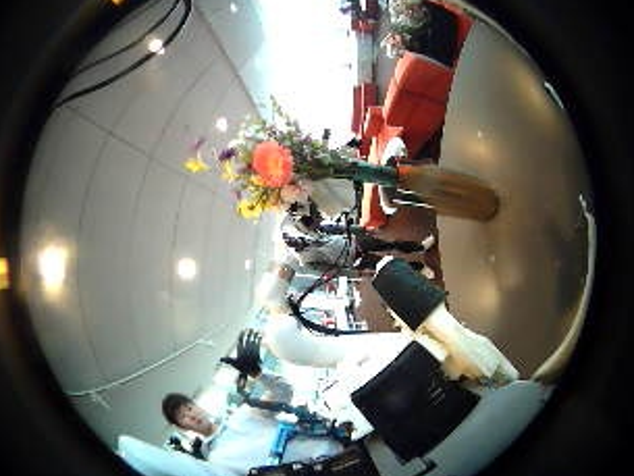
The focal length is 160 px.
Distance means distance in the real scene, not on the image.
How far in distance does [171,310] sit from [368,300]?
138.51 inches

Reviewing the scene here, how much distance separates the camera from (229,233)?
2614mm

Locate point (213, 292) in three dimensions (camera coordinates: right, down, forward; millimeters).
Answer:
(-1654, 874, 2131)

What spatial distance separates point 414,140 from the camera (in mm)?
1438

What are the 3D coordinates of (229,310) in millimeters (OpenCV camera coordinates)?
(-1622, 1376, 2526)

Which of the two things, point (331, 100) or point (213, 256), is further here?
point (331, 100)

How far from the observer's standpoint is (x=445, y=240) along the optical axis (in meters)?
0.430

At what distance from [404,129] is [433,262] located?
144.0 cm

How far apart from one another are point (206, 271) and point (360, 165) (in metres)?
2.548

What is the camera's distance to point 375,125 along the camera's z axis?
190.5cm

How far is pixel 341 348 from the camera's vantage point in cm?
36.8

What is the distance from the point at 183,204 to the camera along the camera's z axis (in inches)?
61.84

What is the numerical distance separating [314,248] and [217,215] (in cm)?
181.0

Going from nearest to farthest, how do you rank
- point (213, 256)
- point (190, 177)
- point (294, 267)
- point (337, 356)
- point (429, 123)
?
point (337, 356) → point (294, 267) → point (429, 123) → point (190, 177) → point (213, 256)

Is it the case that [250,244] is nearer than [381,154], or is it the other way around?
[381,154]

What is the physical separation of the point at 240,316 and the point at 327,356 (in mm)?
3243

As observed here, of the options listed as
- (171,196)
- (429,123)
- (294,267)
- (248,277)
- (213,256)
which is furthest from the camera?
(248,277)

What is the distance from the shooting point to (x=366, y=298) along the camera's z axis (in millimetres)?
3422

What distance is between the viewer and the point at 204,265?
1.980m

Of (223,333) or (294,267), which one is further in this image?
(223,333)

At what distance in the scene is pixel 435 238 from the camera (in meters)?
1.460

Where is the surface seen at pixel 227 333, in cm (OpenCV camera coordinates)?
(-166.0, 181.8, 239.8)

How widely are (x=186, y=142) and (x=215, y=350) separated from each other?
326.0 centimetres
